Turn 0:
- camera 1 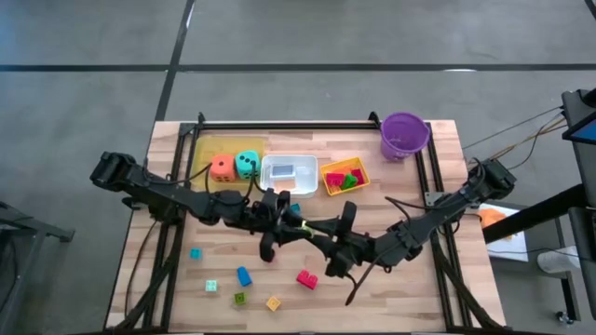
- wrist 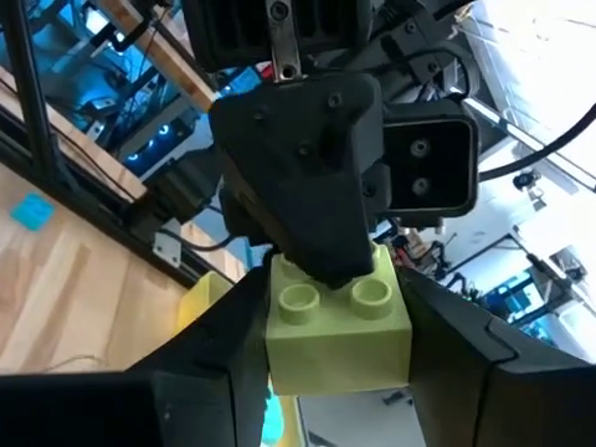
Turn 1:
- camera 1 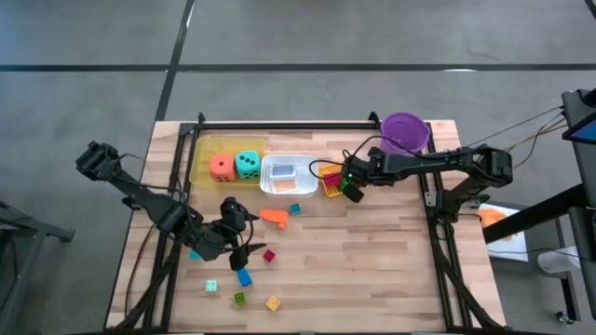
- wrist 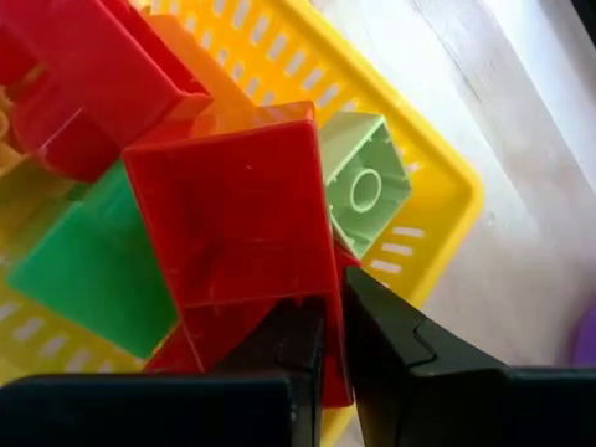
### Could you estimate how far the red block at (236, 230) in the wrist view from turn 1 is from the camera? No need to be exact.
Around 8 cm.

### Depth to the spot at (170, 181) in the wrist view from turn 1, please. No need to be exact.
Around 7 cm.

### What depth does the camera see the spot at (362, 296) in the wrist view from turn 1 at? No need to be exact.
Around 8 cm.

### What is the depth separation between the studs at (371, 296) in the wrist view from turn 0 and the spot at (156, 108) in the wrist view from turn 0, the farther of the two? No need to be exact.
Around 178 cm.

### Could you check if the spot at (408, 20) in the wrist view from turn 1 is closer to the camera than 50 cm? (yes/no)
Yes.

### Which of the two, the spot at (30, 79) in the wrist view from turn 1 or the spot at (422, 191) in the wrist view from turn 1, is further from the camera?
The spot at (422, 191) in the wrist view from turn 1.

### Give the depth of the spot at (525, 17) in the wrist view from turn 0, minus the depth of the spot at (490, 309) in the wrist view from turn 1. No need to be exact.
367 cm.

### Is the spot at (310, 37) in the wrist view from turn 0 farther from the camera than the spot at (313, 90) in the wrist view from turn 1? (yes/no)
Yes.

